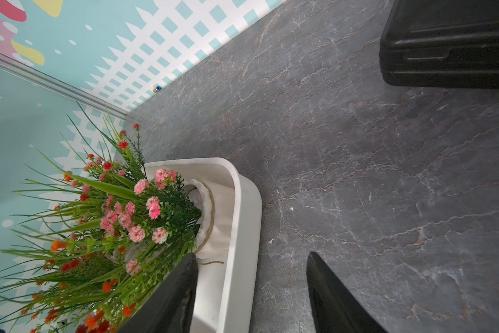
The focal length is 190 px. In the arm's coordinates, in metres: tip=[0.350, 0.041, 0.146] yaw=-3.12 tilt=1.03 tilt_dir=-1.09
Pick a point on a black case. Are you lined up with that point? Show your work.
Black case: at (452, 43)
Going straight down, the gripper lands at: (329, 259)
Error right in the picture ≈ 0.124 m
Error up in the picture ≈ 0.136 m
Picture right, in the arm's axes = (cos(yaw), sin(yaw)) = (cos(-3.12), sin(-3.12)) = (-1.000, -0.022)
Picture up, in the arm's axes = (-sin(yaw), cos(yaw)) = (0.022, -1.000)
Move = error right * picture right + error up * picture up = 0.124 * (-1.000, -0.022) + 0.136 * (0.022, -1.000) = (-0.121, -0.139) m
New position = tip + move = (0.350, 0.041) + (-0.121, -0.139) = (0.229, -0.098) m
Distance to move = sqrt((-0.121)^2 + (-0.139)^2) = 0.184 m
Lined up (within 0.02 m)? 0.184 >= 0.02, so no
